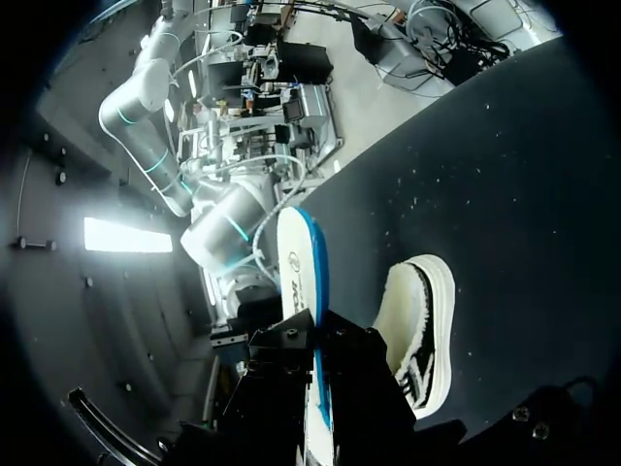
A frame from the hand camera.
Of the spot at pixel (202, 303) and the spot at pixel (409, 157), which has the smaller depth? the spot at pixel (409, 157)
At what distance from the camera does the spot at pixel (428, 230) appear? 21.9 cm
Could you estimate how far the spot at pixel (279, 196) is from the camera? 129.9 cm
Looking at this photo, what's the depth of the spot at pixel (188, 243)? 31.5 cm
closer to camera: the spot at pixel (391, 273) or the spot at pixel (165, 216)? the spot at pixel (391, 273)
How far is the spot at pixel (188, 243) away from the spot at pixel (409, 157)? 37.1 cm
how far apart the spot at pixel (428, 230) and the spot at pixel (202, 303) 504.9 cm
